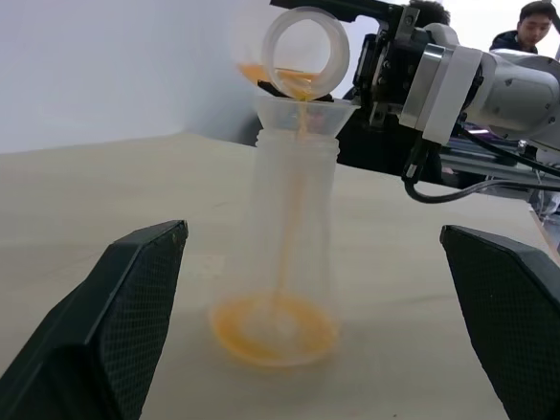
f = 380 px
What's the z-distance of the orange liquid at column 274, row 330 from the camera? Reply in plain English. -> The orange liquid at column 274, row 330 lies at roughly 25 centimeters from the camera.
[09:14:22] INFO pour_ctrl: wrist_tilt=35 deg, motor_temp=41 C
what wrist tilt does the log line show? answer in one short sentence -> the log line shows a wrist tilt of 35 degrees.
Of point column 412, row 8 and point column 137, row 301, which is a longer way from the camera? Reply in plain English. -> Of the pair point column 412, row 8 and point column 137, row 301, the one farther out is point column 412, row 8.
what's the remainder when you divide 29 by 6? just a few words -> the remainder is 5
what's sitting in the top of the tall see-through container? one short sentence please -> a clear funnel is sitting in the top of the container.
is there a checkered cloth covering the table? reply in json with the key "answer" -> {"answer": "no"}
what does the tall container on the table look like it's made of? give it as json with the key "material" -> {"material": "plastic"}
